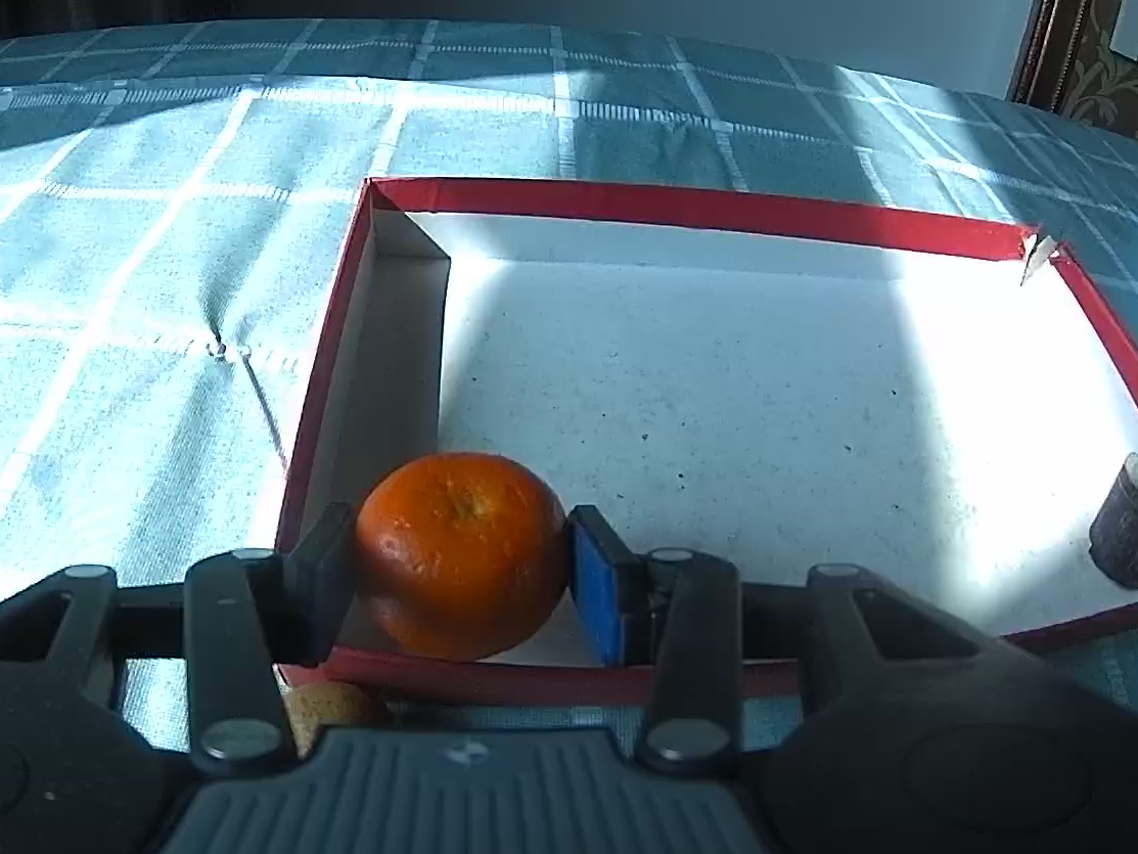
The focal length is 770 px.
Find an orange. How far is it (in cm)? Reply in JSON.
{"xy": [461, 547], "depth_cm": 12.8}
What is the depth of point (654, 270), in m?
0.297
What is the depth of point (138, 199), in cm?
32.8
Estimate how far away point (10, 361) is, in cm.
24.5
